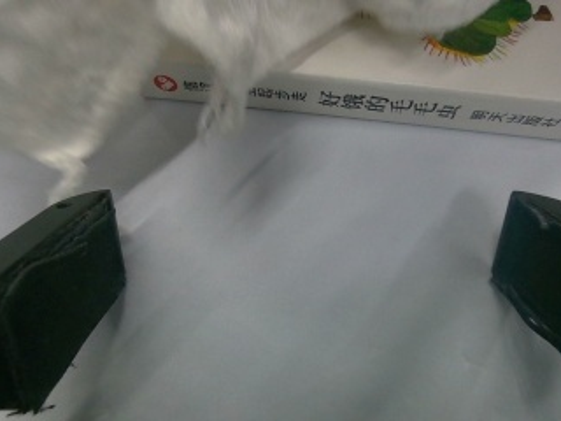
Prompt: please estimate depth for the cloth at pixel (42, 79)
Response: 7.8 centimeters

Prompt: If I'm looking through this camera, how far away is the spot at (393, 146)?
Response: 11.1 centimeters

Prompt: What's the distance from my viewpoint to the spot at (23, 111)?
Response: 8.0 centimeters

Prompt: is the spot at (165, 244) further away than 24 centimeters from cam
Reply YES or NO.
Response: NO

